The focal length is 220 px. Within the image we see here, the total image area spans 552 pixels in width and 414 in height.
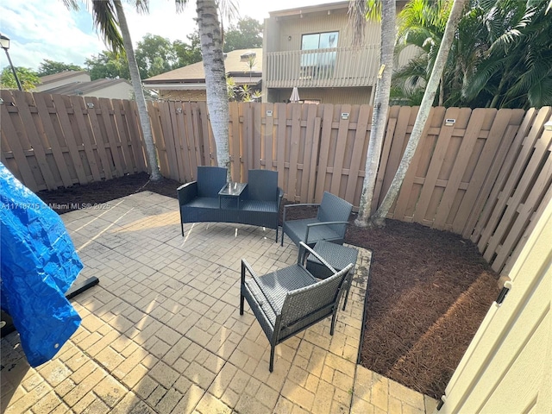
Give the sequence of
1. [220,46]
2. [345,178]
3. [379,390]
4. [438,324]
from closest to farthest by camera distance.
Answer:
1. [379,390]
2. [438,324]
3. [220,46]
4. [345,178]

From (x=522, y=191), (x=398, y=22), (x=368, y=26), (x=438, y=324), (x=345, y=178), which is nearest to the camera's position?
(x=438, y=324)

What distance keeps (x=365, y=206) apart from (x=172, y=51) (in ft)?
113

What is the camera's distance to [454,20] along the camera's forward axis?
2.89 meters

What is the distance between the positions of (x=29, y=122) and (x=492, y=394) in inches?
307

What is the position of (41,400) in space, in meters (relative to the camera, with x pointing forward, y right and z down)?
(1.61, -1.75, 1.44)

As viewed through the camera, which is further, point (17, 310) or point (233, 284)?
point (233, 284)

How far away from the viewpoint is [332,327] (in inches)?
83.4

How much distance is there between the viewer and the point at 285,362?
1918 mm

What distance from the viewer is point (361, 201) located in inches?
158

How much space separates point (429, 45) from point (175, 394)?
284 inches

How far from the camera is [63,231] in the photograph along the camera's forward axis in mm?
2080

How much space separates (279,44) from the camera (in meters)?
10.2

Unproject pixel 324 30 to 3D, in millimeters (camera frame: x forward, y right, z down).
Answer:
(9320, 2101, -7604)

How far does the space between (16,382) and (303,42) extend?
12.6 meters

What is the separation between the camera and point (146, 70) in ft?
91.3

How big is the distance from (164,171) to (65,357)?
5.60 m

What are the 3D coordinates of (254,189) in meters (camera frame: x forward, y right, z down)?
(4.03, -0.39, -0.33)

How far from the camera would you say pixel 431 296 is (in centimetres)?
263

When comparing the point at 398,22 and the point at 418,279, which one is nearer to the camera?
the point at 418,279

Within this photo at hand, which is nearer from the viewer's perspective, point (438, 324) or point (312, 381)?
point (312, 381)

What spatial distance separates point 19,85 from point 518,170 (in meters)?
14.3

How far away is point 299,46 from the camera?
391 inches
